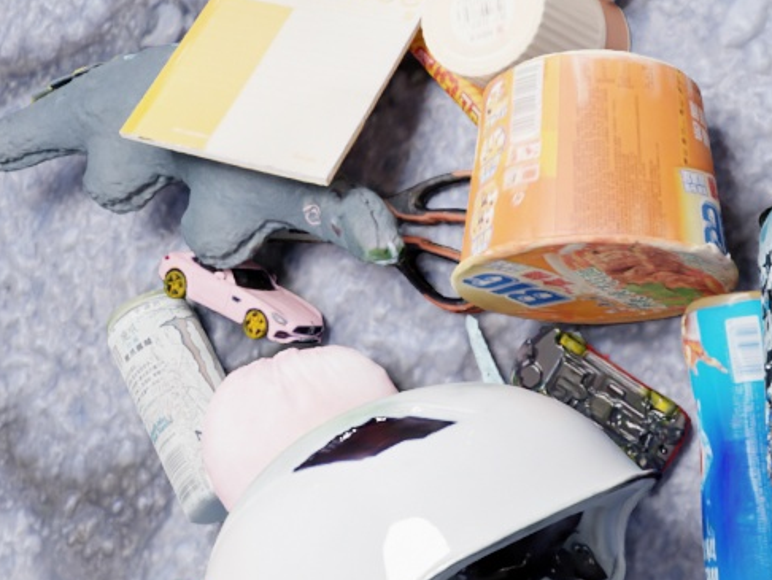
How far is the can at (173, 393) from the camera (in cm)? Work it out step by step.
Endpoints: (127, 302), (225, 516)
Real size ≈ 15.0 cm
Apparent size = √((225 - 127)² + (516 - 302)²) = 235 px
Focal length ≈ 1460 px
Depth = focal length × real size / apparent size = 1460 × 15.0 / 235 = 93.2 cm
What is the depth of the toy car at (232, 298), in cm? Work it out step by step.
Endpoints: (163, 258), (323, 339)
Real size ≈ 11.4 cm
Apparent size = √((323 - 163)² + (339 - 258)²) = 179 px
Depth = focal length × real size / apparent size = 1460 × 11.4 / 179 = 93.0 cm
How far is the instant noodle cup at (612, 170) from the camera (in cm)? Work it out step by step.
Endpoints: (452, 273), (738, 273)
Real size ≈ 15.3 cm
Apparent size = 738 - 452 = 286 px
Depth = focal length × real size / apparent size = 1460 × 15.3 / 286 = 78.1 cm
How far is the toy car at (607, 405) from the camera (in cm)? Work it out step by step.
Endpoints: (523, 345), (680, 450)
Real size ≈ 10.6 cm
Apparent size = √((680 - 523)² + (450 - 345)²) = 189 px
Depth = focal length × real size / apparent size = 1460 × 10.6 / 189 = 81.9 cm
